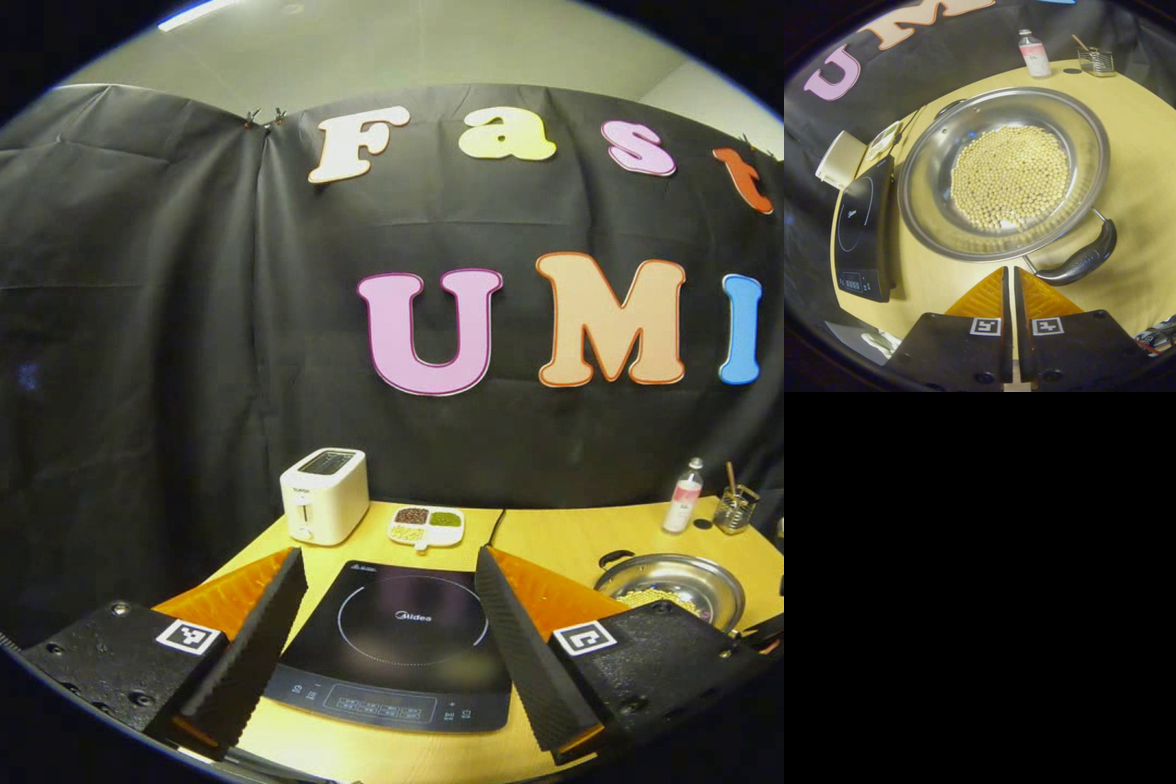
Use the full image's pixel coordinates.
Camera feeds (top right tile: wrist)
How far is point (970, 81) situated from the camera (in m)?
0.493

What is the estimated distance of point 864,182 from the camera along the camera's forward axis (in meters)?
0.375

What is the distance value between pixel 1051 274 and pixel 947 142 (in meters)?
0.278

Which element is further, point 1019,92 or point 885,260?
point 885,260

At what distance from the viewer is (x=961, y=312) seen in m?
0.079

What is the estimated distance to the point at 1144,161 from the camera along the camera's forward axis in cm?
16.2

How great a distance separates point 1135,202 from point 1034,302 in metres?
0.187

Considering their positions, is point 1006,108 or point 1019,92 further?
point 1006,108

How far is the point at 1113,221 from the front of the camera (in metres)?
0.160

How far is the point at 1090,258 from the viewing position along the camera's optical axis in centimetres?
13.1

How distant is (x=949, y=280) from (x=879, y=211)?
0.631 feet

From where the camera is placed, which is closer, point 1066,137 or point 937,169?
point 1066,137

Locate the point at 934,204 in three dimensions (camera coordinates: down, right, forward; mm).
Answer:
(14, -69, 259)

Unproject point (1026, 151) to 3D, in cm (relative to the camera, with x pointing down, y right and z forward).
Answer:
(-7.9, 6.9, 25.5)

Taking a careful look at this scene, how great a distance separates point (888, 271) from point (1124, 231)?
38.6 centimetres

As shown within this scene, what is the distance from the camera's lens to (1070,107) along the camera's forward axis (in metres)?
0.181

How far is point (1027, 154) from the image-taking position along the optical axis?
0.252m
